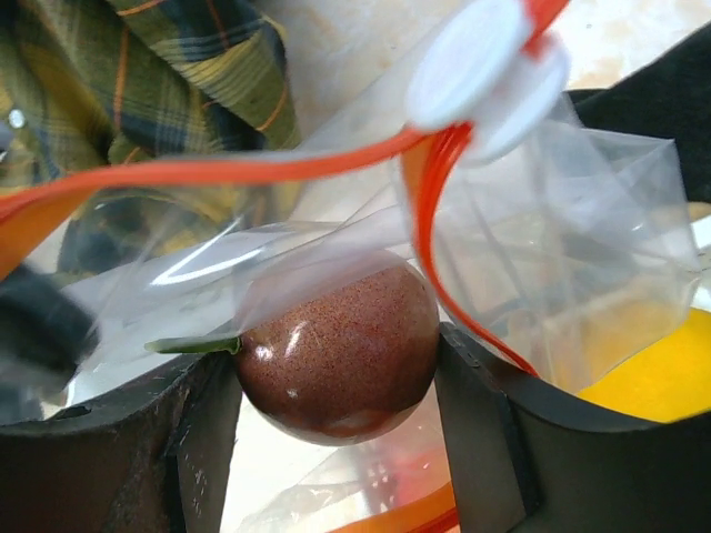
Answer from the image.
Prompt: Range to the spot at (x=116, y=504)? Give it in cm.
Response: 6.2 cm

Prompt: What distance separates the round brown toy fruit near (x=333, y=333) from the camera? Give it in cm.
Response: 10.8 cm

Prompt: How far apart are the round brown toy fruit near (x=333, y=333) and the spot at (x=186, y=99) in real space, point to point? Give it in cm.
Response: 21.0 cm

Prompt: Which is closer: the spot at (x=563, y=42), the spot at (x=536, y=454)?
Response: The spot at (x=536, y=454)

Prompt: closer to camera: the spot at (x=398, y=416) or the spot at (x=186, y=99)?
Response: The spot at (x=398, y=416)

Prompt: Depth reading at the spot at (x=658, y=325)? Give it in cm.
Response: 18.1 cm

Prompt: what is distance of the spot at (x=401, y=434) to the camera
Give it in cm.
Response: 19.6 cm

